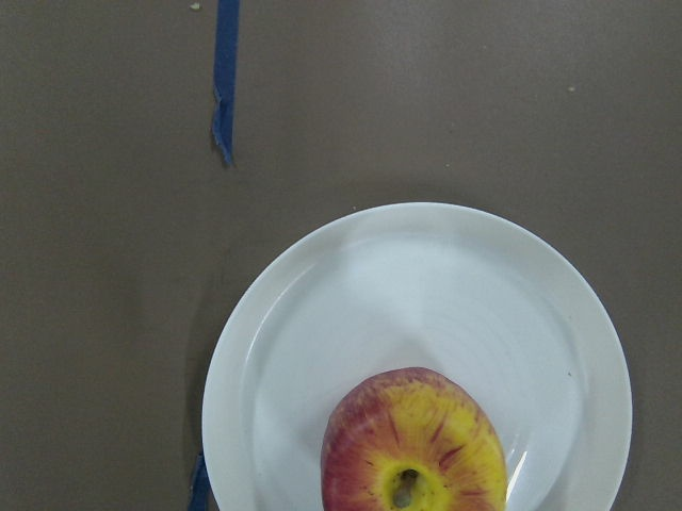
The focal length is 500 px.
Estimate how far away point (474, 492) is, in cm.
16.4
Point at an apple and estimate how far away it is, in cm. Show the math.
Location: (410, 444)
Edge pixels: (324, 439), (498, 439)
Span in pixels = 498 - 324 = 174 px
Real span ≈ 6.0 cm
Depth = focal length · real span / span in pixels = 500 · 6.0 / 174 = 17.2 cm
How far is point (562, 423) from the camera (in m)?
0.222
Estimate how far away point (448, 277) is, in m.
0.221
